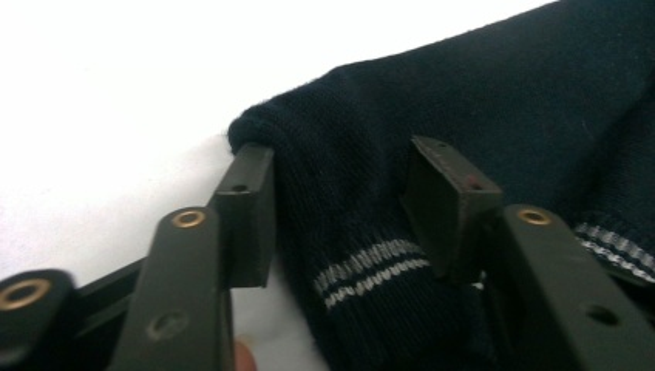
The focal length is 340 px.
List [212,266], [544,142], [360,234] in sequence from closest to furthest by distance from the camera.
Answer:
[212,266], [360,234], [544,142]

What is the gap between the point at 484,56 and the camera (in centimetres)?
15.0

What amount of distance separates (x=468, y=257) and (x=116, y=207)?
10.8 centimetres

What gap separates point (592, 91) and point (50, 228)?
23.3 centimetres

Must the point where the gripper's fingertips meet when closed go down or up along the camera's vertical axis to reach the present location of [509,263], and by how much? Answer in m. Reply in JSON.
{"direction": "down", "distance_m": 0.020}

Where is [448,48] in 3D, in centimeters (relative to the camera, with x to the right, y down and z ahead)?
(5.3, -6.0, 14.6)

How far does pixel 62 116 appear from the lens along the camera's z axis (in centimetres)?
11.6

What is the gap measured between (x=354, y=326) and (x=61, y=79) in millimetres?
134

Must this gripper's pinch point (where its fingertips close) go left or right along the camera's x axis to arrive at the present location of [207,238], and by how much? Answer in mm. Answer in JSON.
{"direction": "left", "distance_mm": 29}

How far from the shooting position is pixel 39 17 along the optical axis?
12.8 cm

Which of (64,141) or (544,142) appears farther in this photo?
(544,142)

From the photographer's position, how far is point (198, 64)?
13.5 cm

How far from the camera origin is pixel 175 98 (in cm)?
12.7

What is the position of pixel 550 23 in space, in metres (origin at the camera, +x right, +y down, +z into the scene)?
(0.112, -0.082, 0.168)

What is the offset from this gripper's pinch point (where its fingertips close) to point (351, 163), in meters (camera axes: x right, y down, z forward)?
(0.003, -0.003, 0.002)

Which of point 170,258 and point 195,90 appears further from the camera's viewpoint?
point 195,90

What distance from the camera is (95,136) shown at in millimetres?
116

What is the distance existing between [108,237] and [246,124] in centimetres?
5.7

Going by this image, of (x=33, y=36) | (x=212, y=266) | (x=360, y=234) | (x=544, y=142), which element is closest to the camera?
(x=212, y=266)

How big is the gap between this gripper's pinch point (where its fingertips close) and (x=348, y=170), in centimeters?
0.2

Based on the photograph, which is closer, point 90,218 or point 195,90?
point 90,218

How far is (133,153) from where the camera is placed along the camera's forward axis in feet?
0.384

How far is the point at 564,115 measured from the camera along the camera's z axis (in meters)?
0.157

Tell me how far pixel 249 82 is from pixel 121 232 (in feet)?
0.239

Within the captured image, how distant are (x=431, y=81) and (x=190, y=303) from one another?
0.123m

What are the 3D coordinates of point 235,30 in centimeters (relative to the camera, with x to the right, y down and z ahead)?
(-4.0, -6.7, 14.4)

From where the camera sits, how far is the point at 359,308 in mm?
95
